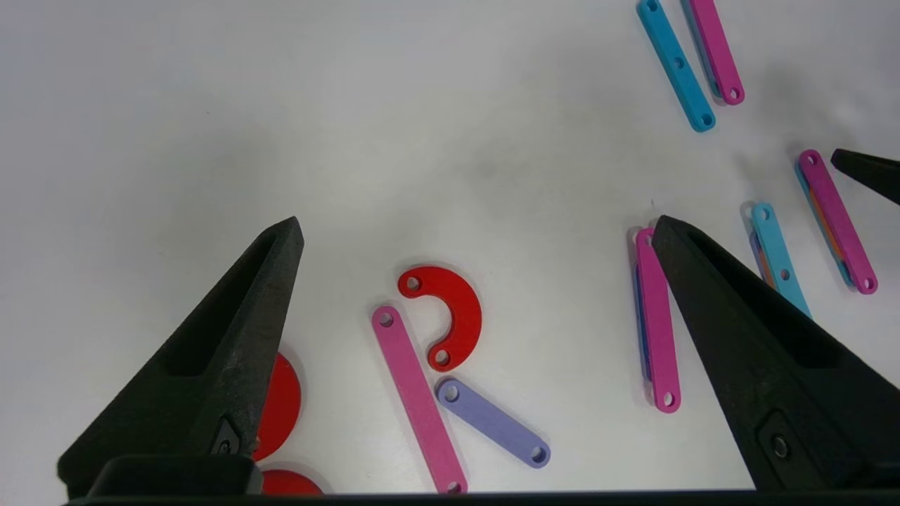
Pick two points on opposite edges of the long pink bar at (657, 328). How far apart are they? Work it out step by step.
Physical size ≈ 13.1 cm
Opposite edges: (646, 228), (668, 412)
Apparent size = sqrt((668 - 646)^2 + (412 - 228)^2) = 185 px
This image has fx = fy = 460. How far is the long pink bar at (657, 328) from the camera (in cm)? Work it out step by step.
Distance from the camera = focal length * physical size / apparent size = 460 * 13.1 / 185 = 32.6 cm
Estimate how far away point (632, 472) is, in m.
0.313
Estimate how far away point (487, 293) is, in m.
0.306
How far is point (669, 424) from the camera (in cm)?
32.4
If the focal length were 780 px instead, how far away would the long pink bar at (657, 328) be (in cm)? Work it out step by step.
Distance from the camera = focal length * physical size / apparent size = 780 * 13.1 / 185 = 55.2 cm
